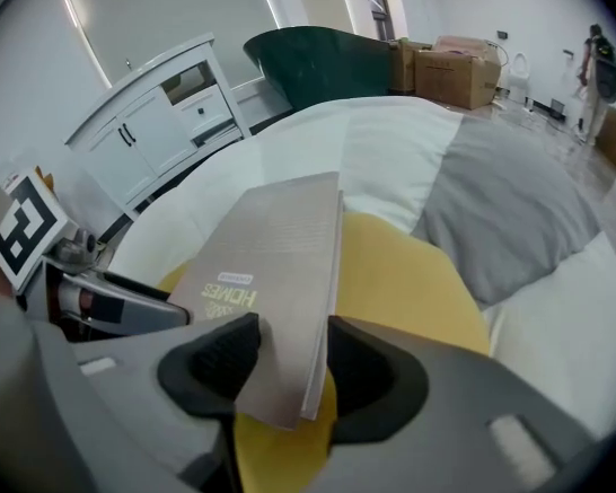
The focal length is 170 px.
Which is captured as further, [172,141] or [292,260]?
[172,141]

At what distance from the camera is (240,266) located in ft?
0.438

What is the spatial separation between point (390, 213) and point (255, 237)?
0.186 meters

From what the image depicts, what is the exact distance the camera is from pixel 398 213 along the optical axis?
225 mm

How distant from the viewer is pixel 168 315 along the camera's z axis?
104 millimetres

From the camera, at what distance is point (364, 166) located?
25.9cm

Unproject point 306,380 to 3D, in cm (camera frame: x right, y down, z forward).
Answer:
(0.0, 7.5, 8.4)

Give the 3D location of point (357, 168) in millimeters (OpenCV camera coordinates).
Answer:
(83, -128, 265)

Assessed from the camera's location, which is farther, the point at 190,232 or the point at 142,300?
the point at 190,232

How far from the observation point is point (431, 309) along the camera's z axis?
0.437 feet

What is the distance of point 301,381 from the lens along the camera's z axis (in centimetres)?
8.4

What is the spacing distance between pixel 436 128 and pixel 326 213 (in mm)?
283

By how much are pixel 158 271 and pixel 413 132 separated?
0.500 meters

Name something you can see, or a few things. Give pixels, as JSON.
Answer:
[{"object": "grey pillow", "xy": [504, 209]}]

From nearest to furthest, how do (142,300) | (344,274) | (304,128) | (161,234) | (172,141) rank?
(142,300), (344,274), (161,234), (304,128), (172,141)

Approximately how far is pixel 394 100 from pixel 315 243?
1.339ft

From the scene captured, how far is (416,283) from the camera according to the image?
5.91 inches

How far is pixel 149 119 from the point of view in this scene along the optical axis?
531 millimetres
